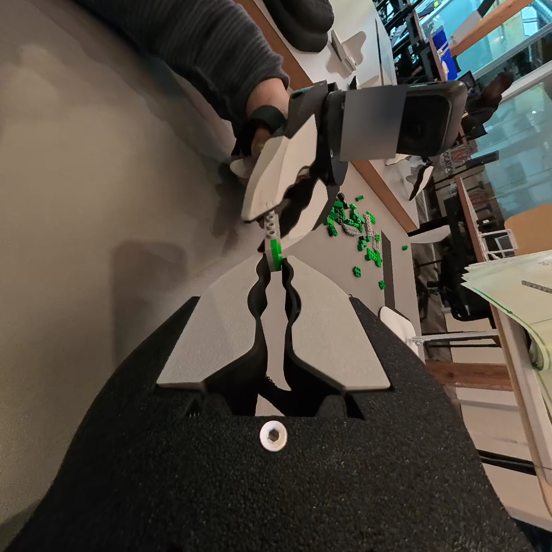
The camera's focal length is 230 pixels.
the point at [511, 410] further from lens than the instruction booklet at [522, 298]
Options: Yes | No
Yes
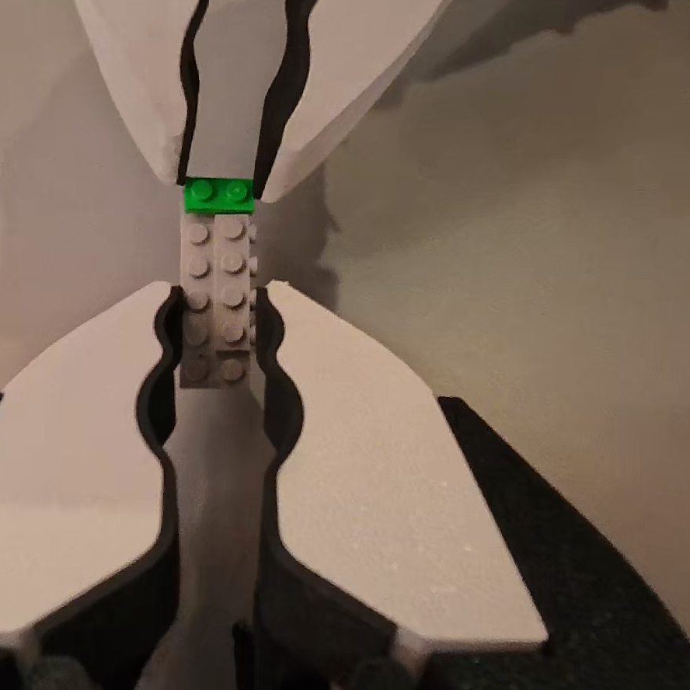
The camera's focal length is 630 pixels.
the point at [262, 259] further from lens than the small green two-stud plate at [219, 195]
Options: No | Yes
Yes
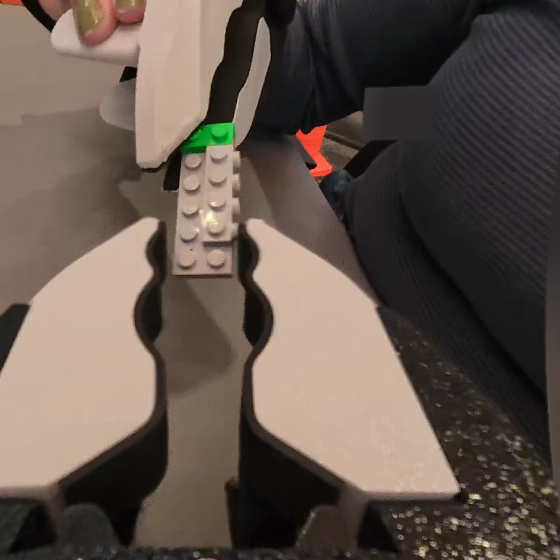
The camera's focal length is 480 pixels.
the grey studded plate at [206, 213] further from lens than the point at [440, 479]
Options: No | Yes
Yes
